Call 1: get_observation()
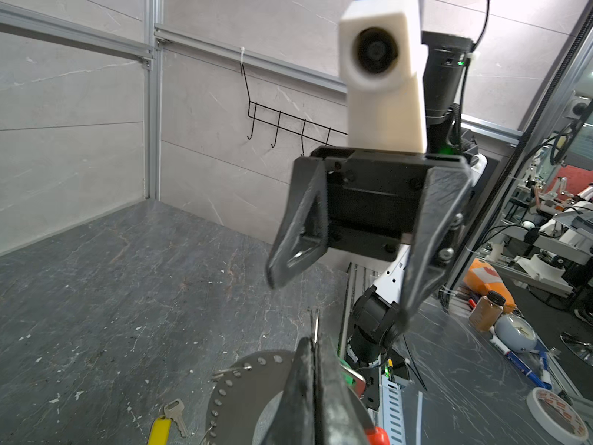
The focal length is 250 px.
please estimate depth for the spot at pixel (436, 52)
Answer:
That's 6.6 inches.
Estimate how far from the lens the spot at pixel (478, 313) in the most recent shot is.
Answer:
26.3 inches, roughly.
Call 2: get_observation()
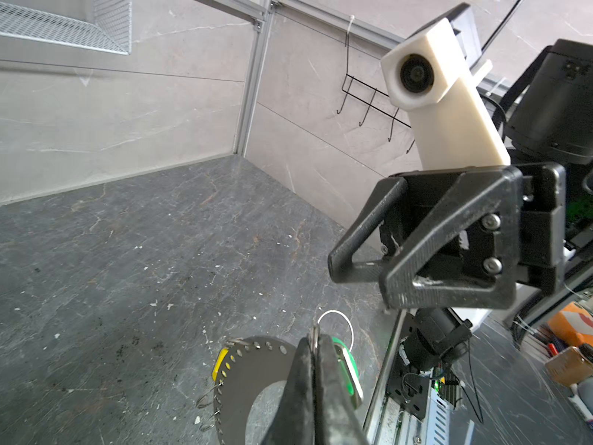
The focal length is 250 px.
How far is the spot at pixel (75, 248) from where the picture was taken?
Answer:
Somewhere near 18.6 inches.
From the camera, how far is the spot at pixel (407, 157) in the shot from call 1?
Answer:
5.8 inches.
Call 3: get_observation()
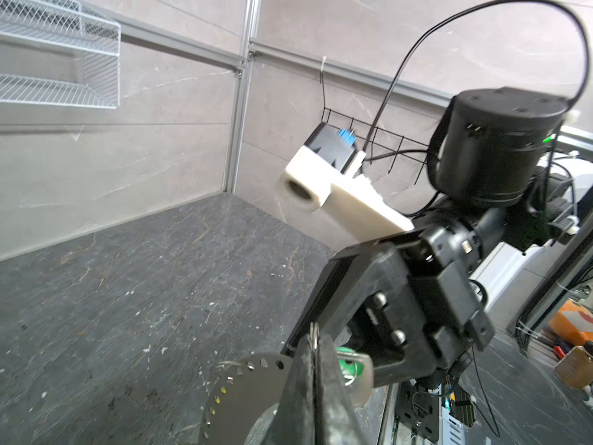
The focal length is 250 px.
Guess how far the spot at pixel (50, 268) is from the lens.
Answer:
20.3 inches or so.
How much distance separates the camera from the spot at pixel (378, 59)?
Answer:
Approximately 24.7 inches.
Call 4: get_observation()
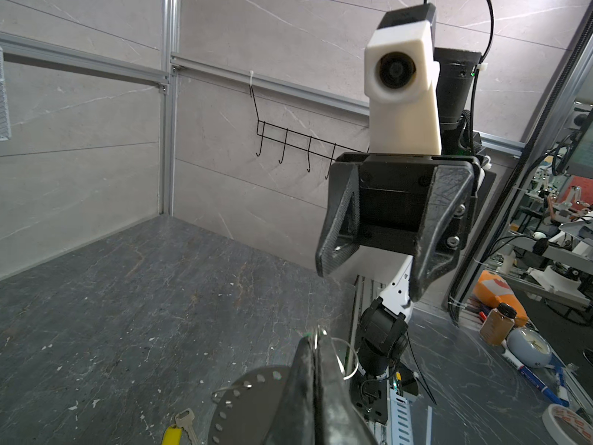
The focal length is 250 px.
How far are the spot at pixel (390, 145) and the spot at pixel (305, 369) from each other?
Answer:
Best guess: 6.0 inches.
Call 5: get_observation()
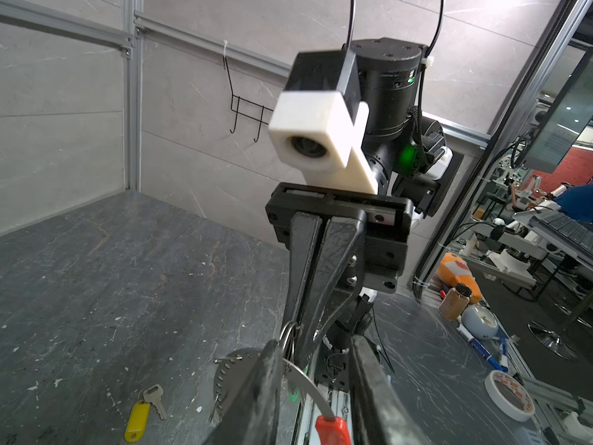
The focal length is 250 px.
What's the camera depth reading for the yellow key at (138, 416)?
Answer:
Approximately 15.2 inches.
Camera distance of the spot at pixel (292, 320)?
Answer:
It's about 5.4 inches away.
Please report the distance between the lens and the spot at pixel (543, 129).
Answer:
Looks like 16.9 inches.
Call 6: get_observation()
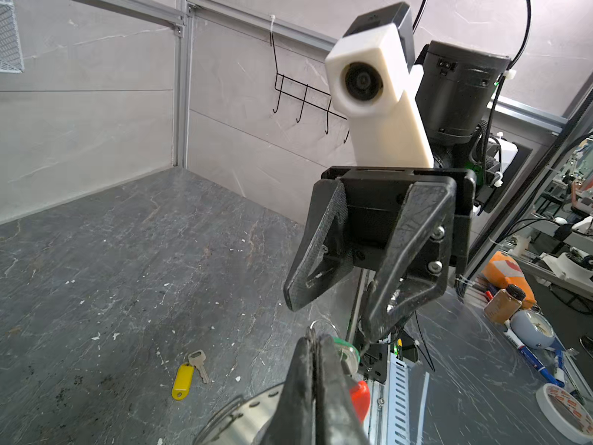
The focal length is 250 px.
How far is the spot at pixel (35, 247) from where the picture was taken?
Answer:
Roughly 20.4 inches.
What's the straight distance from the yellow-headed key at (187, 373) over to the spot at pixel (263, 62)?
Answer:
It comes to 28.2 inches.
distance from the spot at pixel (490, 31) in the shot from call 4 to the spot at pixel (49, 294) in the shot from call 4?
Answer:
Straight line: 41.8 inches.
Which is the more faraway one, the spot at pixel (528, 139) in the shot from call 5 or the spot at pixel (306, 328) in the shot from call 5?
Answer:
That would be the spot at pixel (528, 139) in the shot from call 5.
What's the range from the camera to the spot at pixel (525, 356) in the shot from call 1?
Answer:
About 24.0 inches.
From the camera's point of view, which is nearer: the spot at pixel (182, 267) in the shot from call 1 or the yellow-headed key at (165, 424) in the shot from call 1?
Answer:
The yellow-headed key at (165, 424) in the shot from call 1, it seems.
